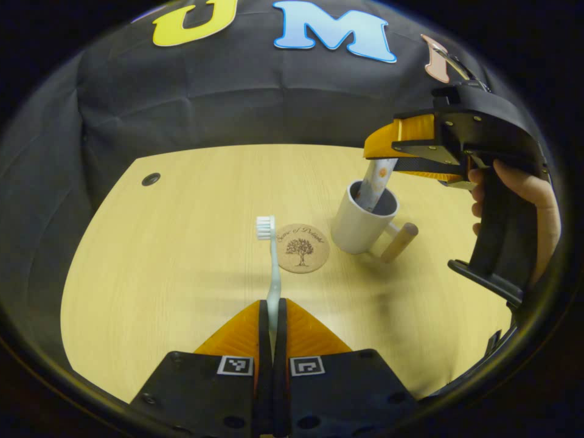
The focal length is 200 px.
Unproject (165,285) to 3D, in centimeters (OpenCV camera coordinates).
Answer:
(-17.7, 10.7, 21.5)

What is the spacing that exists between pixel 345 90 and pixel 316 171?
427mm

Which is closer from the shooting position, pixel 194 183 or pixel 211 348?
pixel 211 348

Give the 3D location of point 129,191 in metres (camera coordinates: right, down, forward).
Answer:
(-0.375, -0.074, 0.330)

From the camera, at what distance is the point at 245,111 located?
585 mm

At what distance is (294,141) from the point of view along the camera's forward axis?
2.287 feet

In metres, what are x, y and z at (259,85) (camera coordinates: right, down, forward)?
(-0.097, -0.525, 0.510)

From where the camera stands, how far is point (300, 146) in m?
0.51

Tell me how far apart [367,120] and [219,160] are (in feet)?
1.87

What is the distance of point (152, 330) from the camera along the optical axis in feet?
0.54

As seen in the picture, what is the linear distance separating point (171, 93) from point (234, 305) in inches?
31.52

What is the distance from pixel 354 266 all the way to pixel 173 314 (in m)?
0.27

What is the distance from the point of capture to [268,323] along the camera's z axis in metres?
0.10

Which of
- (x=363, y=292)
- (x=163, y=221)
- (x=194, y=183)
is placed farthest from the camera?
(x=194, y=183)

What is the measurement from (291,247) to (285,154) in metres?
0.30

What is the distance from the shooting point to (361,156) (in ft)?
1.69

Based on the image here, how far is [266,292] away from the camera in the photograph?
23.4cm

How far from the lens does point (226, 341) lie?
0.08 meters

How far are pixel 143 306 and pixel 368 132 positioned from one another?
87.2cm

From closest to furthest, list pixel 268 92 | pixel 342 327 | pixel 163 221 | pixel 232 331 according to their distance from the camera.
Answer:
1. pixel 232 331
2. pixel 342 327
3. pixel 163 221
4. pixel 268 92

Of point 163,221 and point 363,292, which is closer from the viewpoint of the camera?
point 363,292

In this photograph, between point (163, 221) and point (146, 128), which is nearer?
point (163, 221)

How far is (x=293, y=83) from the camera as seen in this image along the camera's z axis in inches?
20.01
